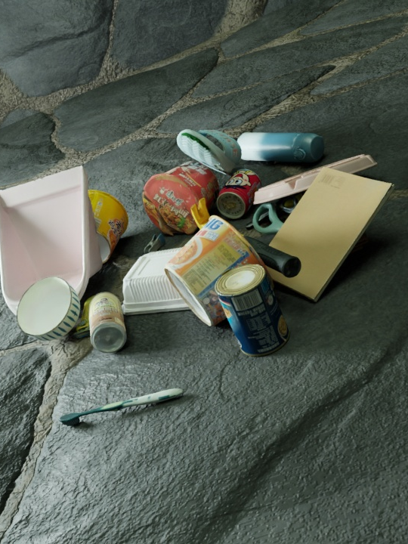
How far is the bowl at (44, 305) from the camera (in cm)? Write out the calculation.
Endpoints: (16, 308), (80, 308)
True size ≈ 11.4 cm
Size in pixels = 80 - 16 = 64 px
Focal length ≈ 690 px
Depth = focal length × true size / size in pixels = 690 × 11.4 / 64 = 122.9 cm
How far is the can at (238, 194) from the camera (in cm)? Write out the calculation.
Endpoints: (251, 170), (224, 217)
True size ≈ 10.8 cm
Size in pixels = √((251 - 224)² + (217 - 170)²) = 54 px
Depth = focal length × true size / size in pixels = 690 × 10.8 / 54 = 138.0 cm
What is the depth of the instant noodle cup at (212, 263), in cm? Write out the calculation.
Endpoints: (245, 238), (185, 301)
True size ≈ 13.5 cm
Size in pixels = √((245 - 185)² + (301 - 238)²) = 87 px
Depth = focal length × true size / size in pixels = 690 × 13.5 / 87 = 107.1 cm
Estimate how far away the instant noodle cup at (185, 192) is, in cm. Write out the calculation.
Endpoints: (142, 189), (218, 189)
True size ≈ 15.4 cm
Size in pixels = 218 - 142 = 76 px
Depth = focal length × true size / size in pixels = 690 × 15.4 / 76 = 139.8 cm
